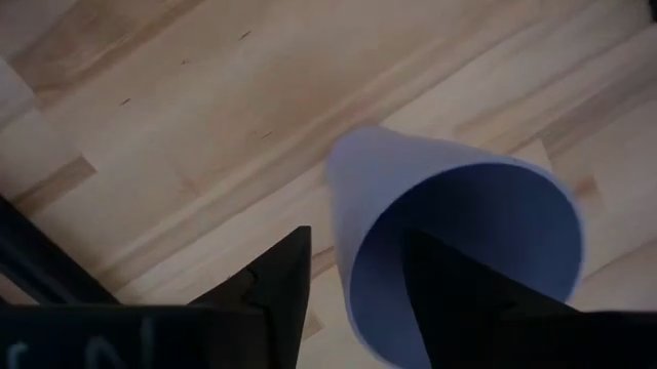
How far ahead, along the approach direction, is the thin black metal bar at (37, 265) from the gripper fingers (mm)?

73 mm

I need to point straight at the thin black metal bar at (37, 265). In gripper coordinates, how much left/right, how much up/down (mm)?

187 mm to the left; 57 mm down

